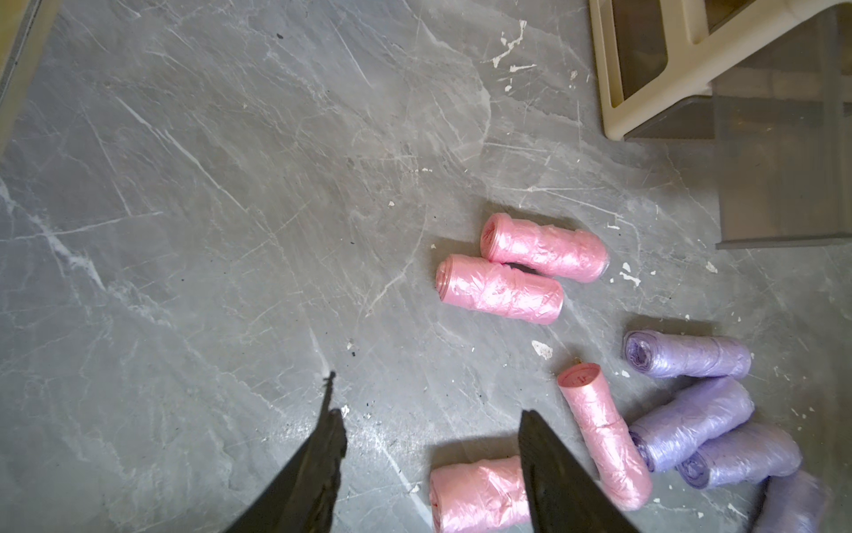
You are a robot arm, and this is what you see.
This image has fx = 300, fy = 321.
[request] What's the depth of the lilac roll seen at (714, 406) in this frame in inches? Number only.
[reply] 10.2
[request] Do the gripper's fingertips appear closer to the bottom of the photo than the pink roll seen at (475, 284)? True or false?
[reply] True
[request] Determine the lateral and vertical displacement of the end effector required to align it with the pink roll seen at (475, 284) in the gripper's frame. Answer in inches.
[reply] right by 1.4, down by 1.2
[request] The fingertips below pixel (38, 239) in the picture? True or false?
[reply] True
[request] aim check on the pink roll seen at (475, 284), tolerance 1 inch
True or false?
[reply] False
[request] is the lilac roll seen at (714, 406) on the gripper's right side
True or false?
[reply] True
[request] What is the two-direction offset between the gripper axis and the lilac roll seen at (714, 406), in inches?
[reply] right by 9.8, down by 5.3
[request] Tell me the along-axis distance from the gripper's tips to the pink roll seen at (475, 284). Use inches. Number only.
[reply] 5.3
